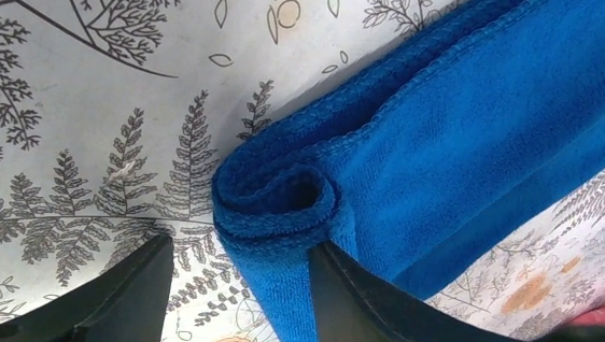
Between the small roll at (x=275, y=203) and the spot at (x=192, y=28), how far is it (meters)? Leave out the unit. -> 0.057
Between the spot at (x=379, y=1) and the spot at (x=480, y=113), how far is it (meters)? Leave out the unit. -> 0.064
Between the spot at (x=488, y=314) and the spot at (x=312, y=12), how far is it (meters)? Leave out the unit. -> 0.334
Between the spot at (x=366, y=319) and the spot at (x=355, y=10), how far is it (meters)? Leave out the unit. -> 0.088
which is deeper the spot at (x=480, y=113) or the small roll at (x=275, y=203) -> spot at (x=480, y=113)
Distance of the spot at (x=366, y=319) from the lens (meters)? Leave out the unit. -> 0.082
